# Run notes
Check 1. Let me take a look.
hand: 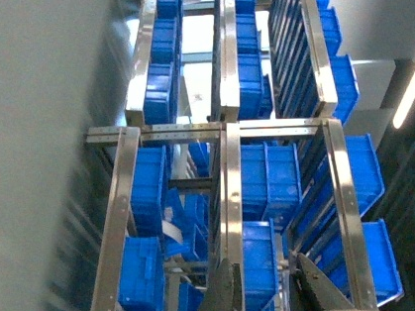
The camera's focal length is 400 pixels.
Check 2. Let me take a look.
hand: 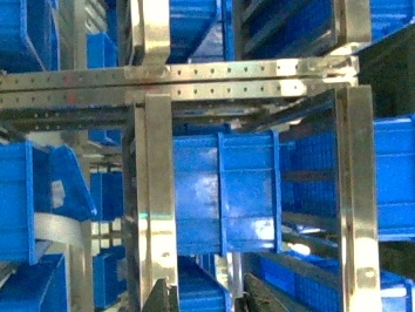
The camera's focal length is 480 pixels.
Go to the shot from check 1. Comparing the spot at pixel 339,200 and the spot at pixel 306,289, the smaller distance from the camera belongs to the spot at pixel 306,289.
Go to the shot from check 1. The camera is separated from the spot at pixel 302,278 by 0.1 meters.
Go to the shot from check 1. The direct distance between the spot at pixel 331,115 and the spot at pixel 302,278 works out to 2.2 meters.
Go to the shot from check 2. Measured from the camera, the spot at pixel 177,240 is 1.3 meters away.
